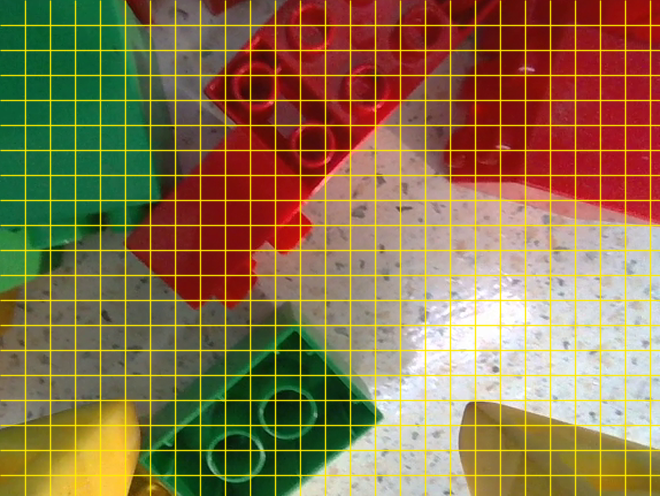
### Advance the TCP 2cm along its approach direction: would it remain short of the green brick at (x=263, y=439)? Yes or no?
no

